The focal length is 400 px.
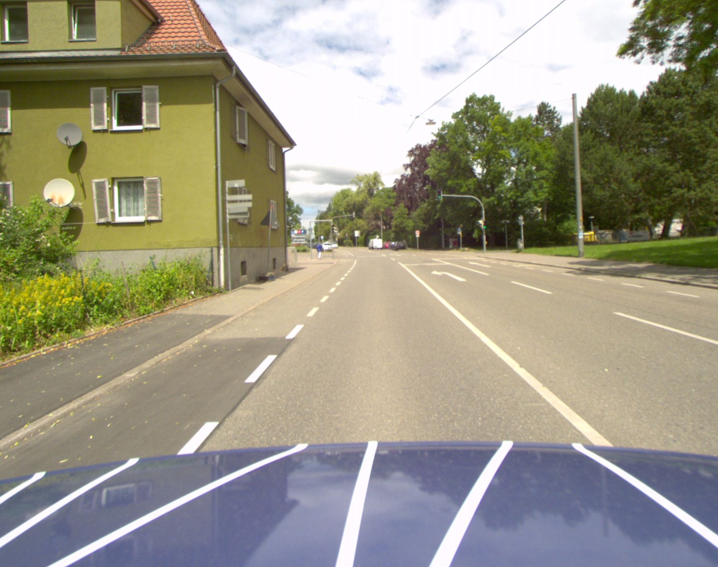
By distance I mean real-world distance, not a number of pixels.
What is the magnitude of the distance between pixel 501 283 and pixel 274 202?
10.7m

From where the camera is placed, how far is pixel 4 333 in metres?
5.81

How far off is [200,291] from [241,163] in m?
5.23

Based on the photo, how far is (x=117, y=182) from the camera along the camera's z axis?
39.1 ft

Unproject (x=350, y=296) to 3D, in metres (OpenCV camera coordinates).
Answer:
(-0.24, 0.35, 12.18)

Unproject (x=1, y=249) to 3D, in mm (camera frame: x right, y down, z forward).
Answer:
(-7271, -720, 8409)

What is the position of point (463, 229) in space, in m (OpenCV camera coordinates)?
(13.41, -6.95, 49.91)

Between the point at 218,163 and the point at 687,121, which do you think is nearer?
the point at 218,163

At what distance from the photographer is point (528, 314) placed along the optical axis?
8441 millimetres

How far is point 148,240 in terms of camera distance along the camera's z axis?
1195cm

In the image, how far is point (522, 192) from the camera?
4196 cm

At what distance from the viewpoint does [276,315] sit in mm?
9564

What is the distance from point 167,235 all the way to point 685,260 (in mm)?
20356

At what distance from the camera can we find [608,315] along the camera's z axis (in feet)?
26.1

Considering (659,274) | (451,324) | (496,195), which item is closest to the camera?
(451,324)

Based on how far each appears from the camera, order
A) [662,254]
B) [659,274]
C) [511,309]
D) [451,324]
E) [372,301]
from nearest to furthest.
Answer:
[451,324] → [511,309] → [372,301] → [659,274] → [662,254]

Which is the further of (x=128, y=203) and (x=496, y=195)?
(x=496, y=195)

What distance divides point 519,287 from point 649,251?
15.7 metres

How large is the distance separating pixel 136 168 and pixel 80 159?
1697 millimetres

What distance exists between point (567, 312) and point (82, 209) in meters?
13.4

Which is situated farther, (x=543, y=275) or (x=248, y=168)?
(x=543, y=275)

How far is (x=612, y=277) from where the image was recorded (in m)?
15.1

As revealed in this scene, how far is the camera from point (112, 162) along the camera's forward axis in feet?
38.6
